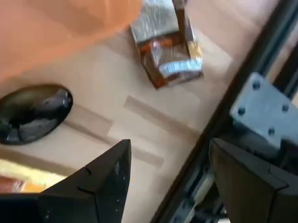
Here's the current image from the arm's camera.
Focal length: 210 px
How much space is there between your fingertips and the black spoon at (24, 116), in centimeters? Number only.

12.8

